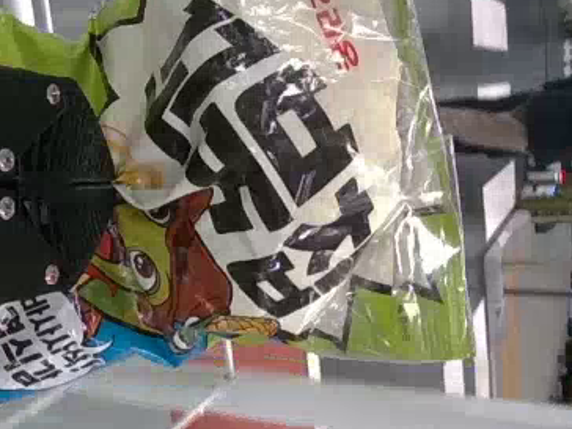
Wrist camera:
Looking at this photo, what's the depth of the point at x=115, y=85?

0.210 m.

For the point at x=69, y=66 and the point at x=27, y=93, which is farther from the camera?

The point at x=69, y=66.

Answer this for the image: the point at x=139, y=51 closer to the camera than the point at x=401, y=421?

Yes.

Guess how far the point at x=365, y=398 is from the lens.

0.249 m.

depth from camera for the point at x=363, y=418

0.247 m.

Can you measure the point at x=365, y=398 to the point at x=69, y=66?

0.167 m.

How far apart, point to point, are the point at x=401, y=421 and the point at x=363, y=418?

0.015 m.

